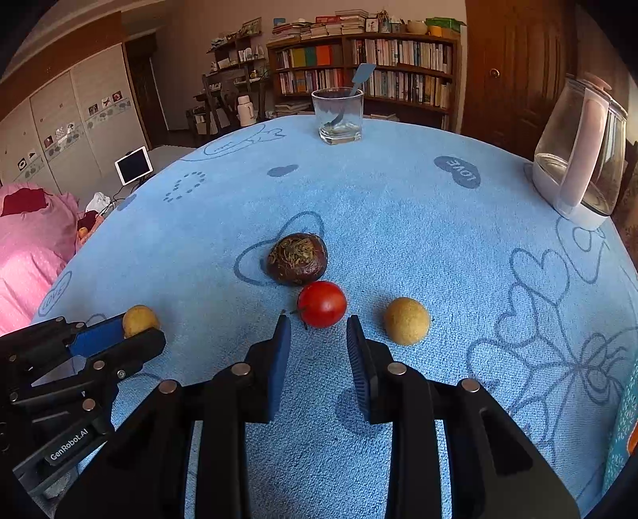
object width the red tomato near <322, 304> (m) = 0.028
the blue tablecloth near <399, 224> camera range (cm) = 19.4
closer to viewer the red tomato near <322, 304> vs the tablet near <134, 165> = red tomato
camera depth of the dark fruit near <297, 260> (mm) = 156
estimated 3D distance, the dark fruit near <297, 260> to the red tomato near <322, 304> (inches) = 1.4
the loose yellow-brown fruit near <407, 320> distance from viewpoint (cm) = 12.0
